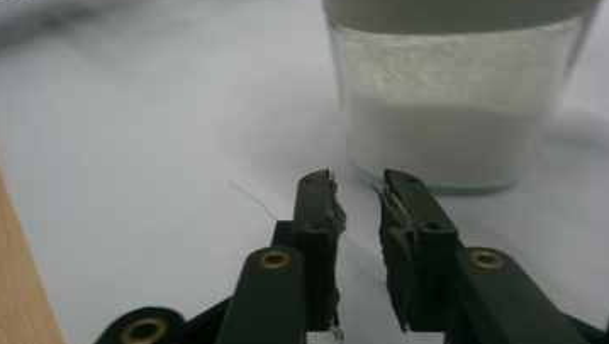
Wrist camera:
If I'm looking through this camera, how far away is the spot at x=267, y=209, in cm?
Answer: 15.4 cm
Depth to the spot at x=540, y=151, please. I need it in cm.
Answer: 14.3 cm
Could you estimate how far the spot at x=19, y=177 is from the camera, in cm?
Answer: 20.2 cm
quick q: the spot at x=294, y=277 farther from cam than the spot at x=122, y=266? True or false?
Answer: false
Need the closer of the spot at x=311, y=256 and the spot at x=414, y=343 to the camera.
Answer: the spot at x=311, y=256
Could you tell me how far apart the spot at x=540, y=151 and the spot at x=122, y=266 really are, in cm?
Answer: 17.5 cm
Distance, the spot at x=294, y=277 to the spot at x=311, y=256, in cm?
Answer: 1.3 cm
